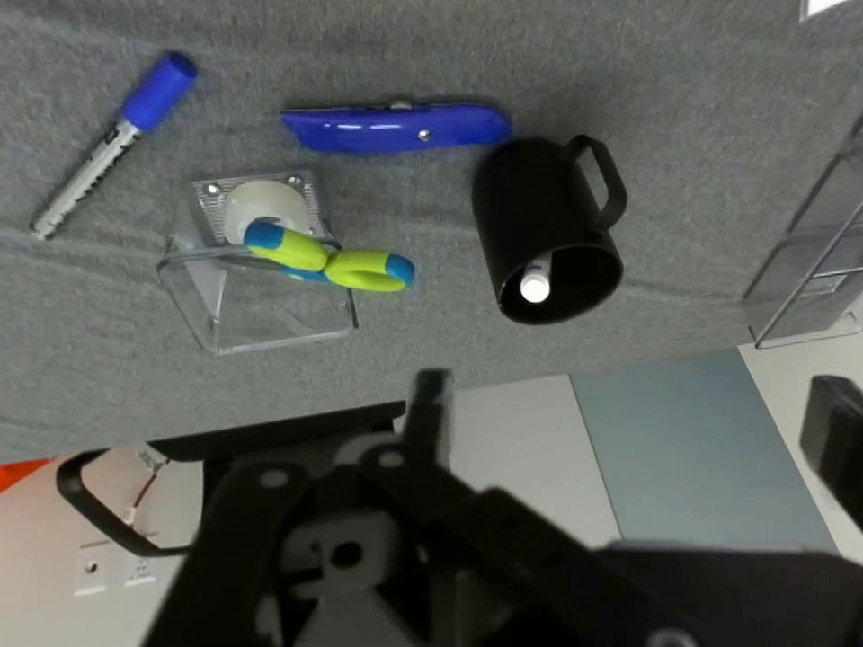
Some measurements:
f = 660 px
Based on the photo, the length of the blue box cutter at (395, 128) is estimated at 0.14 metres.
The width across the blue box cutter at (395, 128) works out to 0.03 metres.
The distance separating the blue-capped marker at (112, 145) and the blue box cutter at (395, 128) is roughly 0.16 metres.
